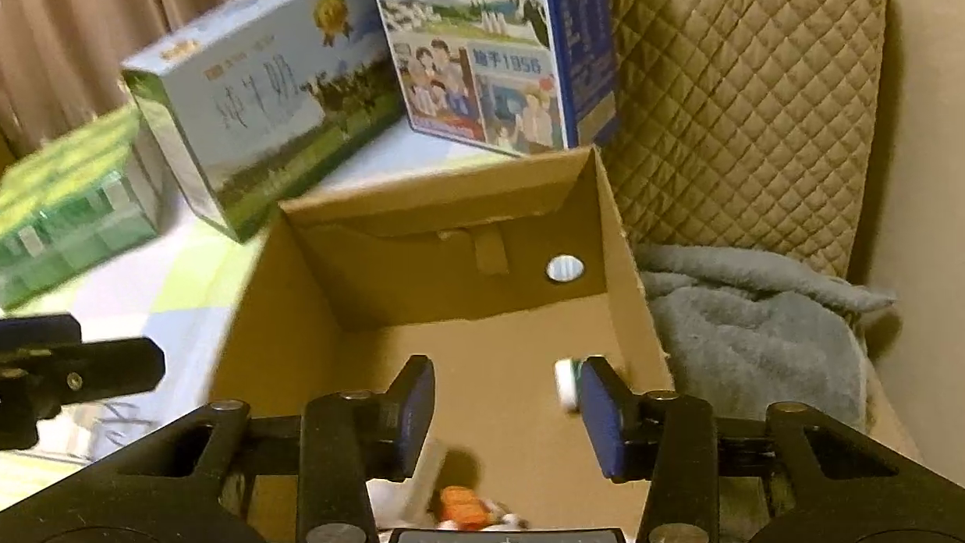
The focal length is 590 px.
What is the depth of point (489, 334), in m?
0.421
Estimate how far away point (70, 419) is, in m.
0.409
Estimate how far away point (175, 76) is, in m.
0.448
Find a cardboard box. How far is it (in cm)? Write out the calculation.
Pixel: (436, 266)
Edges: (430, 433), (542, 156)
Size in pixels = sqrt((542 - 430)**2 + (433 - 156)**2) = 299 px
Real size ~ 19.4 cm
Distance from the camera = focal length * real size / size in pixels = 590 * 19.4 / 299 = 38.3 cm
